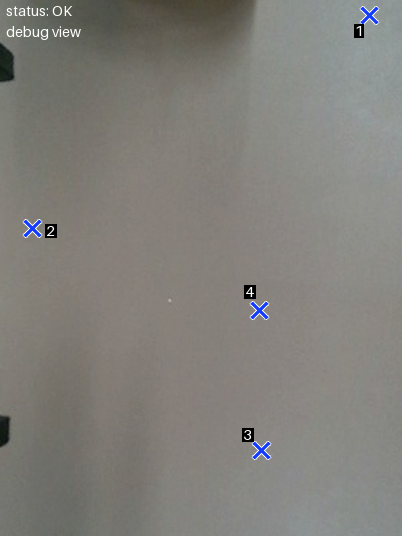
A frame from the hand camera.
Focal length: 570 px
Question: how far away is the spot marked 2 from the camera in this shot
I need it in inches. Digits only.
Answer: 24.6

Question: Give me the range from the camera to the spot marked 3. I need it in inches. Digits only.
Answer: 22.8

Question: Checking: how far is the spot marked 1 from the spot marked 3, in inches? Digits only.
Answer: 17.9

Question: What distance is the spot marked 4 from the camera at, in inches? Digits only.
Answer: 22.9

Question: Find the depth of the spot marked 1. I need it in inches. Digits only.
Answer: 22.5

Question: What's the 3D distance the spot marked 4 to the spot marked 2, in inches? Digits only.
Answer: 10.4

